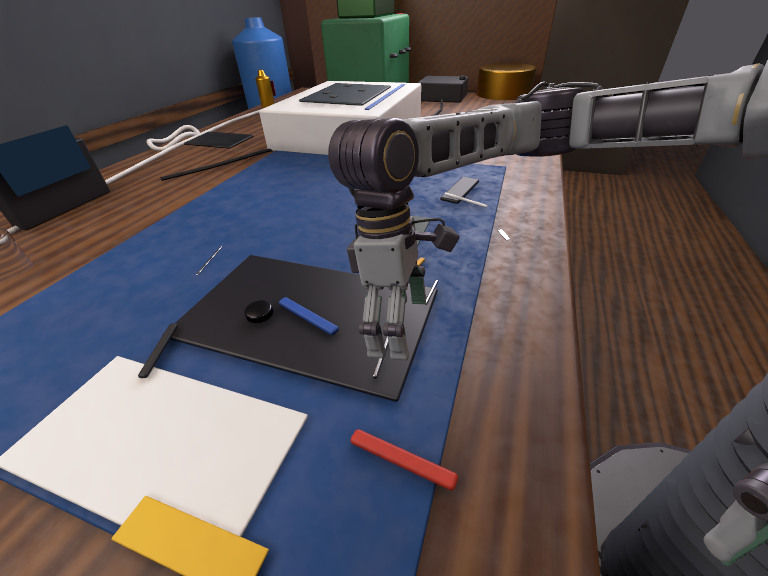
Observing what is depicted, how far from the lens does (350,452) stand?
0.50 metres

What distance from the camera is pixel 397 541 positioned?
0.41 metres

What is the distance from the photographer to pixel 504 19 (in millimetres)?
2111

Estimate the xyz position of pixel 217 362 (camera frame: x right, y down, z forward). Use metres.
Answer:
(-0.287, 0.129, 0.628)

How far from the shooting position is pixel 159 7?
1.94 metres

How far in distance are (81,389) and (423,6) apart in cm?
256.9

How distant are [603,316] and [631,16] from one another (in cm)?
215.7

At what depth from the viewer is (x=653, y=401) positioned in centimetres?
137.6

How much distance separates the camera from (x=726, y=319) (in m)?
1.70

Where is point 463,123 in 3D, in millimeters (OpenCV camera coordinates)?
(97, -201, 445)

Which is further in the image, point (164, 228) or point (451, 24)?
point (451, 24)

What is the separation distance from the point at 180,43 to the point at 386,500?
2619 millimetres

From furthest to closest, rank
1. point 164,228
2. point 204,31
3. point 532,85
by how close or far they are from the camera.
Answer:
point 204,31, point 532,85, point 164,228

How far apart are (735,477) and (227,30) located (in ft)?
10.19

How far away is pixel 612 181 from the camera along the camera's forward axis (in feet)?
9.61

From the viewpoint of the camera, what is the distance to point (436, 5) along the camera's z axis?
7.135 ft

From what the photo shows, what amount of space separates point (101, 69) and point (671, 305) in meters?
2.97

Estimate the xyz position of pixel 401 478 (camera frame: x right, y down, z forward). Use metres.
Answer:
(0.022, 0.244, 0.467)

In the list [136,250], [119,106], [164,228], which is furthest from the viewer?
[119,106]

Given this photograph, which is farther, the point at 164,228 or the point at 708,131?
the point at 164,228

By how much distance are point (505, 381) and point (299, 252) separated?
559mm

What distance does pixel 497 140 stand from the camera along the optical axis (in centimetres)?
52.3

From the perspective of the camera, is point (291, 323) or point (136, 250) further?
point (136, 250)
